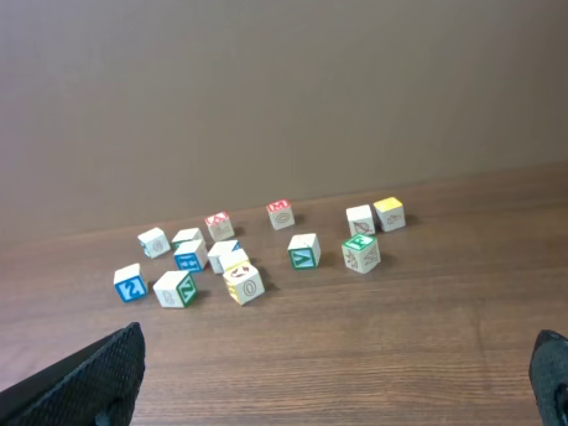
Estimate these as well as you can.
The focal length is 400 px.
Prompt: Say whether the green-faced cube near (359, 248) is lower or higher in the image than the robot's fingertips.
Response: Higher

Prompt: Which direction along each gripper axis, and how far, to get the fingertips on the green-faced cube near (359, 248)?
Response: Right by 2.1 cm, then down by 15.4 cm, then forward by 30.2 cm

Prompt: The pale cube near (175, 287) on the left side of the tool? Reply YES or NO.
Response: YES

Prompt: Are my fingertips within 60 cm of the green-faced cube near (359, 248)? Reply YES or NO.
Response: YES

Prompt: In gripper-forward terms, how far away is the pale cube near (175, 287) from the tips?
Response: Approximately 28.4 cm

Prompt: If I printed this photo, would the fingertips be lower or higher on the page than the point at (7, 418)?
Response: Higher

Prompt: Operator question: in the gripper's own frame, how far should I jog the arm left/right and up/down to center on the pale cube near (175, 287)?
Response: Left by 17.9 cm, then down by 19.4 cm

